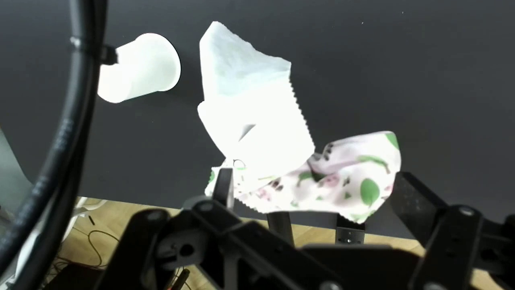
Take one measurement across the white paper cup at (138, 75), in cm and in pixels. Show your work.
Physical size ≈ 8.0 cm
Opposite edges: (130, 42), (143, 94)
Size in the image = √((143 − 130)² + (94 − 42)²) = 54 px
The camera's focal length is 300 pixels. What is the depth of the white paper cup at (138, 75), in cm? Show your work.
Distance from the camera = focal length × physical size / size in the image = 300 × 8.0 / 54 = 44.4 cm
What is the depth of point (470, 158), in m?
0.41
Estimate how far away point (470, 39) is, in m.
0.35
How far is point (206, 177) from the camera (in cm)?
55.5
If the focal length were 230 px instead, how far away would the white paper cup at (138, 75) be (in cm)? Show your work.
Distance from the camera = focal length × physical size / size in the image = 230 × 8.0 / 54 = 34.1 cm
